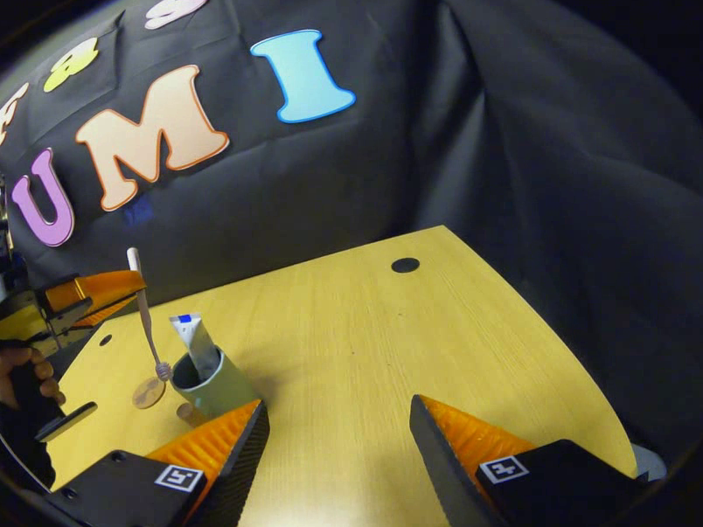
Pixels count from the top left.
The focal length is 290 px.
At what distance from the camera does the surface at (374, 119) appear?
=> 54.1 cm, roughly.
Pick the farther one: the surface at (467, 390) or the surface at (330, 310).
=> The surface at (330, 310).
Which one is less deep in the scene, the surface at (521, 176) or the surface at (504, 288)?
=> Should be the surface at (504, 288).
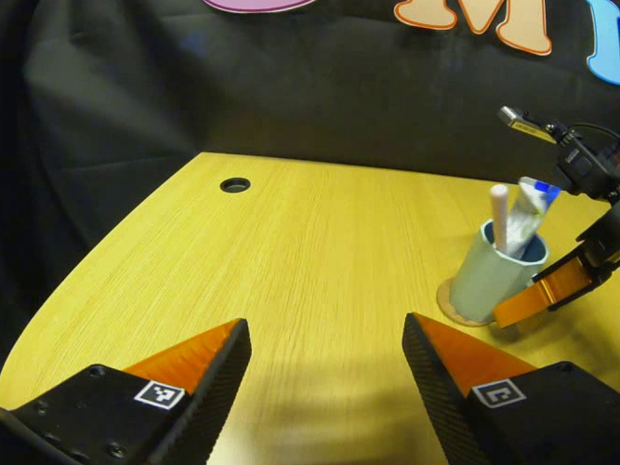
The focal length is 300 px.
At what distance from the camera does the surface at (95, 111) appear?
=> 44.9 cm, roughly.
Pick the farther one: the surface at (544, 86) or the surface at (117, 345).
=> The surface at (544, 86).
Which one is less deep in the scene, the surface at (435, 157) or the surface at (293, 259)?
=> Should be the surface at (293, 259).
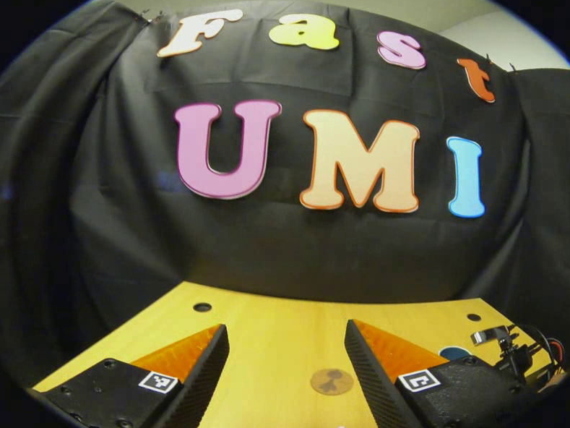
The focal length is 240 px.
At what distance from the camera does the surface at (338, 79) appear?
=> 56.7 cm, roughly.
